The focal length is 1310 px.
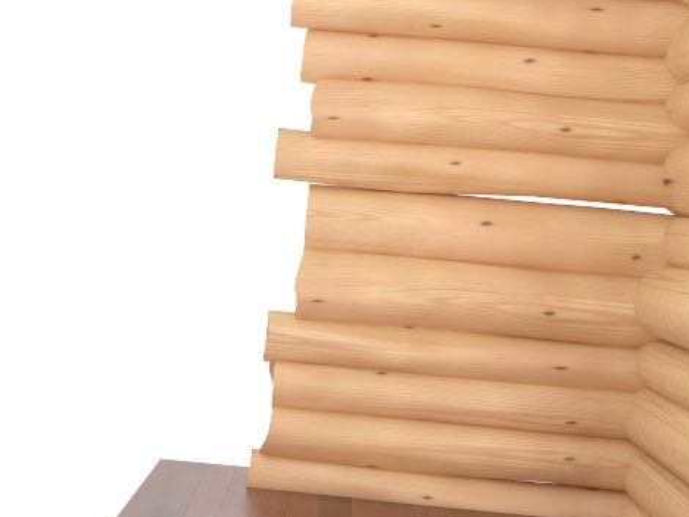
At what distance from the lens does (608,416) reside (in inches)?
328

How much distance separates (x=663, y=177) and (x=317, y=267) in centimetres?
224

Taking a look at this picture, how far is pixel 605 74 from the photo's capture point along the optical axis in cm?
823

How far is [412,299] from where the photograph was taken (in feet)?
26.9

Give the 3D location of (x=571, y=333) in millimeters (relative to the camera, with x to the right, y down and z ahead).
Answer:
(1424, 471, 8271)

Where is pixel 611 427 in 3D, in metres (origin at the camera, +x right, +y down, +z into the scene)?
(1.68, 1.07, 8.34)

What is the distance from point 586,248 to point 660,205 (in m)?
0.55

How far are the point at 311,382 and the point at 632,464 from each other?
81.8 inches

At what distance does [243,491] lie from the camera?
324 inches

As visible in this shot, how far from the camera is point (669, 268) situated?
8.09m

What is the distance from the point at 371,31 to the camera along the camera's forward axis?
824 centimetres

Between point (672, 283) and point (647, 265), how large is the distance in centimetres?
82

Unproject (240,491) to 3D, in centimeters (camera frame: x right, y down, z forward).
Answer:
(-66, 147, 821)

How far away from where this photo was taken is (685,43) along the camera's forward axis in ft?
25.5

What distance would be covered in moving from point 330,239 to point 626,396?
2.12m

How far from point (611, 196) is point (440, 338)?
1.40 metres

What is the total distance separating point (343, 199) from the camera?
8336 millimetres

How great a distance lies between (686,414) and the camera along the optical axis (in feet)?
24.0
